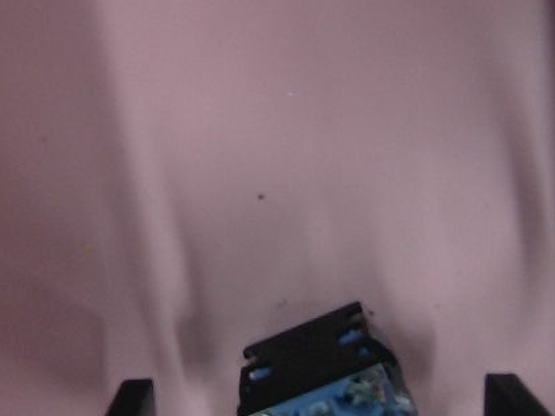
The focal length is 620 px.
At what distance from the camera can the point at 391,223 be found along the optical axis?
149 mm

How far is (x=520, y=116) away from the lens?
142 millimetres

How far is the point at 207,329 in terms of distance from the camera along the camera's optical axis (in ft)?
0.51

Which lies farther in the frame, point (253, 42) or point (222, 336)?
point (222, 336)

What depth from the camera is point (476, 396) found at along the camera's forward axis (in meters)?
0.17

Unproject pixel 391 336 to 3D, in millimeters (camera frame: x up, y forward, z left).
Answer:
(-32, 159, -29)

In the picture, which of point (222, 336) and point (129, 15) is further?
point (222, 336)

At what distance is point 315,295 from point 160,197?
45 millimetres

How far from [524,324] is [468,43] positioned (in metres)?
0.07

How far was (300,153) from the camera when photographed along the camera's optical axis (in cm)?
14.4

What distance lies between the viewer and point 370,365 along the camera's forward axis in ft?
0.44

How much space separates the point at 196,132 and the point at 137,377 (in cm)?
6.5

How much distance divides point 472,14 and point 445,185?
3.9cm

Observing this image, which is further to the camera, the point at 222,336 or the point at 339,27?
the point at 222,336

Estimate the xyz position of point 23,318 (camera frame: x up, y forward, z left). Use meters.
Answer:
(-0.027, 0.154, 0.062)

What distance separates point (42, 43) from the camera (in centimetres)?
13.4

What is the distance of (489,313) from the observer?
15.7 centimetres

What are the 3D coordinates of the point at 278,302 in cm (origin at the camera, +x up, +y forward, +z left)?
(-2.3, 15.5, 0.0)

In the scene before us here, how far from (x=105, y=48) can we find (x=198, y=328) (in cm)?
7.1

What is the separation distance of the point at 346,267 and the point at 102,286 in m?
0.06

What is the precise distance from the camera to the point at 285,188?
14.6 cm
